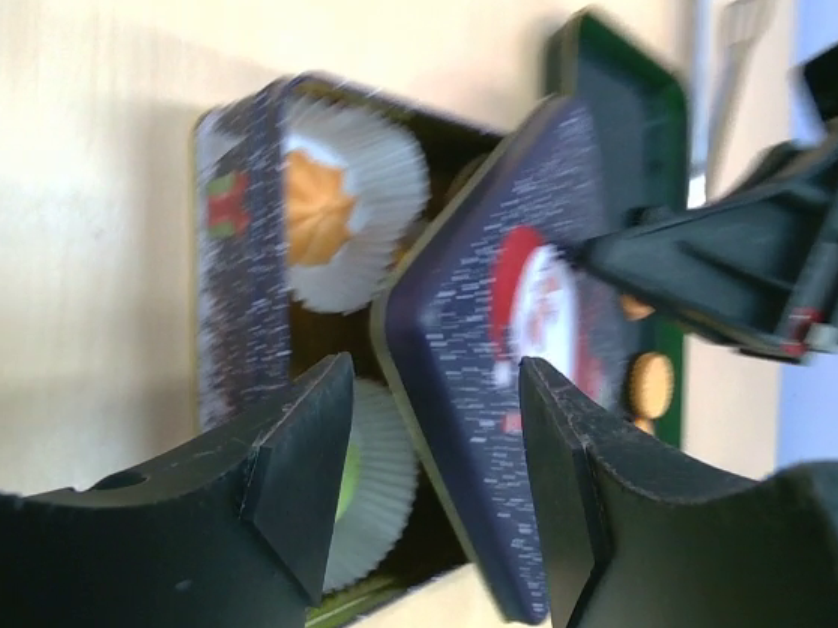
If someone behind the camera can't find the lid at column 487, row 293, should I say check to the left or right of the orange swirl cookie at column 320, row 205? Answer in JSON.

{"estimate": "right"}

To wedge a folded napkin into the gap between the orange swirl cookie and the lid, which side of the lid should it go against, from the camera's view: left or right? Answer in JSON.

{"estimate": "left"}

